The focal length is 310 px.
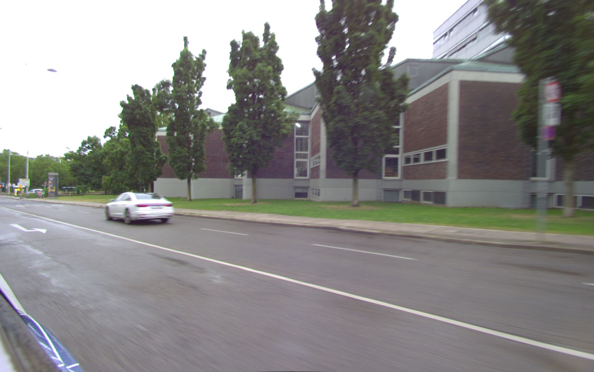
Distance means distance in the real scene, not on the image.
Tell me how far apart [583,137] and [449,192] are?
770 centimetres

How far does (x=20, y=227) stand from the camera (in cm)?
1371

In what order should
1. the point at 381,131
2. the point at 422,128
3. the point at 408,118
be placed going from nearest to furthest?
the point at 381,131 → the point at 422,128 → the point at 408,118

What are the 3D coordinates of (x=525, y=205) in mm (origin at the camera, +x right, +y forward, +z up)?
(14974, 19827, -1277)

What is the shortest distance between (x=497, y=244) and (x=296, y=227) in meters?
7.48

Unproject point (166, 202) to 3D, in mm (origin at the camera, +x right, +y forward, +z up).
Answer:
(-5535, 13554, -761)

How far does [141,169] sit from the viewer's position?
38.3m

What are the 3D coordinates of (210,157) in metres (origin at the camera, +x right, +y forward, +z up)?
(-10.44, 39.30, 3.36)

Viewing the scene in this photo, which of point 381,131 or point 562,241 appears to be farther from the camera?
point 381,131

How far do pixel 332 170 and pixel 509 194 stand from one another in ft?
40.7

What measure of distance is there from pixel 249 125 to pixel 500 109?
1727cm

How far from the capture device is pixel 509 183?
64.8 ft

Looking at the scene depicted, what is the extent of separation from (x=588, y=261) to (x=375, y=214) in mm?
9981

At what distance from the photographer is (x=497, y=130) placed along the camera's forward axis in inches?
777

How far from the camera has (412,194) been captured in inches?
1053

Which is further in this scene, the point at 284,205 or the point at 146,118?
the point at 146,118

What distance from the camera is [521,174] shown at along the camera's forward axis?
19.8 m

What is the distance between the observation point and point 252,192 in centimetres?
3267

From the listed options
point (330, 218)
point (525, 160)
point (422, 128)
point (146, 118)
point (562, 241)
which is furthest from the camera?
point (146, 118)

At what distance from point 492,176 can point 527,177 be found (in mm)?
2496

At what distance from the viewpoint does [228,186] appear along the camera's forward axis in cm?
3949

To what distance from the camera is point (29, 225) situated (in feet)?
47.1

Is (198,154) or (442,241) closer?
(442,241)
